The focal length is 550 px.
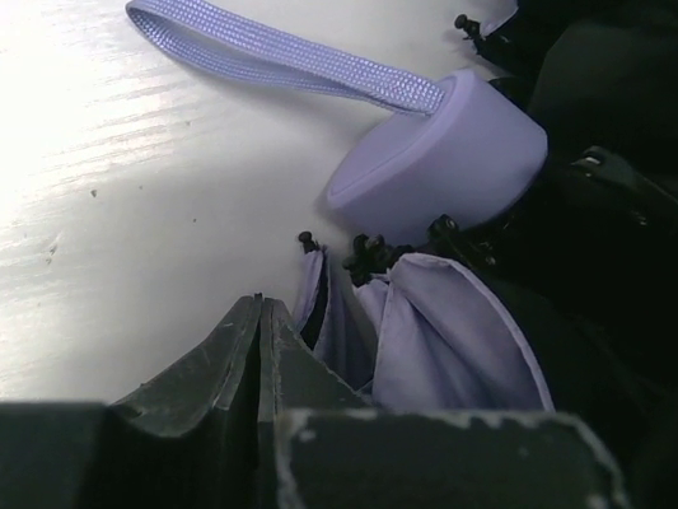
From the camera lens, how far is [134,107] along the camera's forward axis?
0.135 meters

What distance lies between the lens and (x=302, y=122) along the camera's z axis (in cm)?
15.1

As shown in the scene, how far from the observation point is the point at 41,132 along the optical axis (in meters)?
0.128

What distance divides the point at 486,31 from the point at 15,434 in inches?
6.37

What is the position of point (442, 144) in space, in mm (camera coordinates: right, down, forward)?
(21, -23, 120)

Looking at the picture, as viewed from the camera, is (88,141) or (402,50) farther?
(402,50)

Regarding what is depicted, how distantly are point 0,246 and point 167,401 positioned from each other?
0.082m

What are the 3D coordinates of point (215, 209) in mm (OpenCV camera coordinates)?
(-33, -12, 146)

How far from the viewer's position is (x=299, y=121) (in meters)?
0.151

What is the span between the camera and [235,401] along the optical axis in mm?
84

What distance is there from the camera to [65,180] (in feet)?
0.431

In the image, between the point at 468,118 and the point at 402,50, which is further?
the point at 402,50

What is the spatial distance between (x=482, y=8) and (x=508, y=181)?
0.229ft

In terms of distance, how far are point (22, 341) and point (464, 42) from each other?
148 mm

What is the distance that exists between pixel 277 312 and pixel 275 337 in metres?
0.020

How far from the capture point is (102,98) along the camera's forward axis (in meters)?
0.132

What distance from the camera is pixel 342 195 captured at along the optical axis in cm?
13.9

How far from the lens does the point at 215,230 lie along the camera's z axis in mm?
146

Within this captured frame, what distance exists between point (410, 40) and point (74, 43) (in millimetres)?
91

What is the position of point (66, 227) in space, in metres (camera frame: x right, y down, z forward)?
(-0.069, -0.007, 0.133)

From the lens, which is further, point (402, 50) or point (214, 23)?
point (402, 50)
